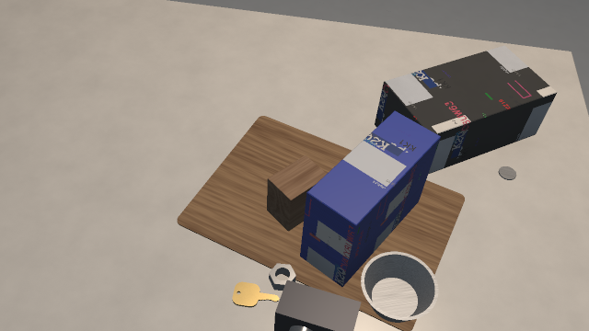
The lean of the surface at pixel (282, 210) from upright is 0 degrees.
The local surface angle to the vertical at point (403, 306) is 90 degrees.
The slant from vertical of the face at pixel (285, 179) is 90 degrees.
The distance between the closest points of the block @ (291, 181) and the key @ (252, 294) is 0.079 m.
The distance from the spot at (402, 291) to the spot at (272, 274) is 0.143 m.
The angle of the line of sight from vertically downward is 41 degrees.
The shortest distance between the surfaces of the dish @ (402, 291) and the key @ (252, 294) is 0.090 m.
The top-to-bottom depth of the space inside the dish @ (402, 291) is 0.029 m.
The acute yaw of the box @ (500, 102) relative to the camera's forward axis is 61 degrees.
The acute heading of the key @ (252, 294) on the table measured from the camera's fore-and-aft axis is 85 degrees.
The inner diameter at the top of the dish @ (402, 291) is 0.074 m.
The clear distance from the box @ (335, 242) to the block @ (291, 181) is 0.022 m.
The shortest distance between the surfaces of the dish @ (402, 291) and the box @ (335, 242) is 0.010 m.
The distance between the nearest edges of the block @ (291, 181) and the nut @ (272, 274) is 0.053 m.
